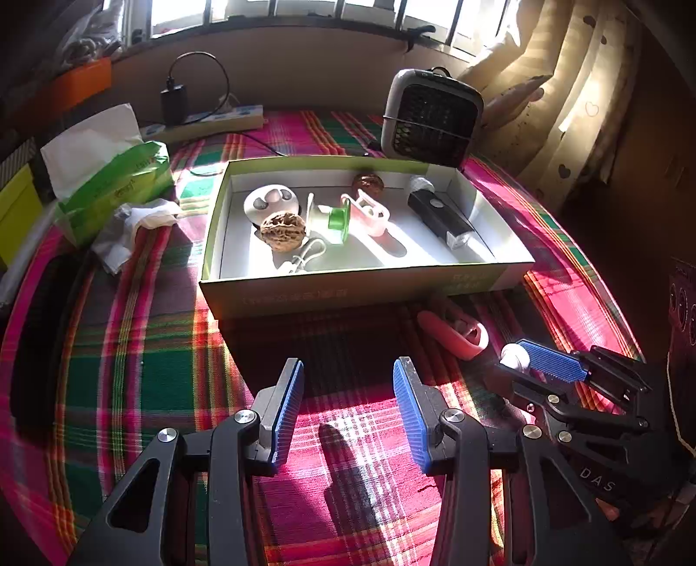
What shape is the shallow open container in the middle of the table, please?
Rectangular
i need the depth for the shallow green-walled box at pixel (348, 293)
approximately 15.5 centimeters
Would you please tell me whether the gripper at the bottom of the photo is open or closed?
It is open.
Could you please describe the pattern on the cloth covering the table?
The cloth has a plaid pattern in pink, red, green and other colours.
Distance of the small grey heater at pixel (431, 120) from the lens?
approximately 25.4 centimeters
